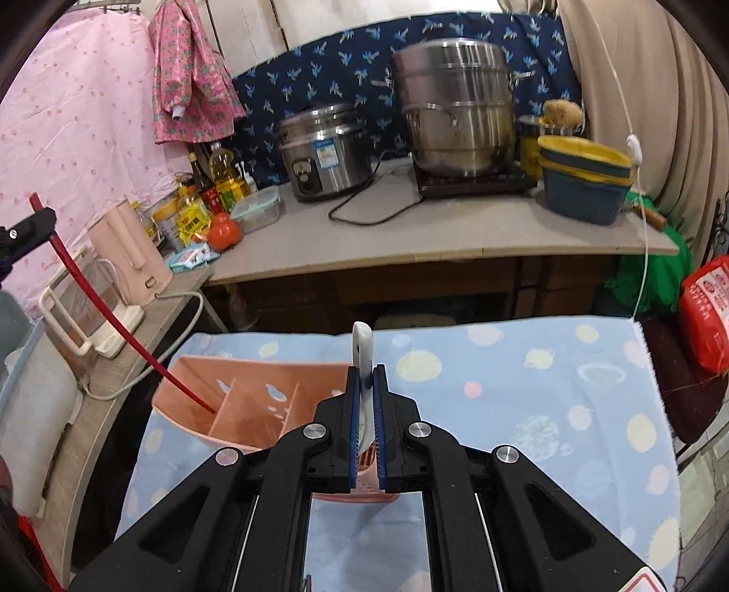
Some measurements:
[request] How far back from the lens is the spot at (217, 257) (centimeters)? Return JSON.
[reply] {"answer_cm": 64.1}
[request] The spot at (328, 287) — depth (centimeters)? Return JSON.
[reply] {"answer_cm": 70.0}
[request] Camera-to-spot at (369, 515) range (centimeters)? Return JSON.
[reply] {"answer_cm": 20.7}
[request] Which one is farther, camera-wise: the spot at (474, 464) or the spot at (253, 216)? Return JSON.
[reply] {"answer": "spot at (253, 216)"}
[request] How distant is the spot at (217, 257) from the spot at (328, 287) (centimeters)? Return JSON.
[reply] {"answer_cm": 30.1}
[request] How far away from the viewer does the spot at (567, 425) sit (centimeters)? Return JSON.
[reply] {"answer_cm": 21.5}
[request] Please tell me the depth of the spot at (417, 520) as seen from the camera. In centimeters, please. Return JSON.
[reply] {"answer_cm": 19.4}
